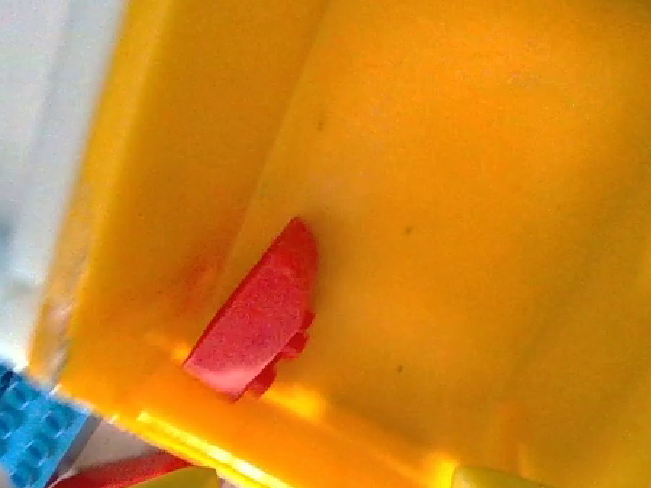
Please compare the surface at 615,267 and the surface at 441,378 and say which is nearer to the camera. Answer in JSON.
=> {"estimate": "surface at 615,267"}
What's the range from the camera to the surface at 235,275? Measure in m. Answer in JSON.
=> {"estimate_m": 0.190}
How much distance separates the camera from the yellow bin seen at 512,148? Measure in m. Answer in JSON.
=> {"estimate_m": 0.162}
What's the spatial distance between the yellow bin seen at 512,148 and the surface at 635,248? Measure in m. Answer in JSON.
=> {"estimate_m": 0.044}
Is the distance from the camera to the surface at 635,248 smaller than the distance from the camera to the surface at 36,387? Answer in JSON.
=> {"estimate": true}
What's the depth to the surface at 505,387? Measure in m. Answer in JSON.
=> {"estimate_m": 0.174}
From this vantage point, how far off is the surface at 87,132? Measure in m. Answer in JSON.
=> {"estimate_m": 0.108}
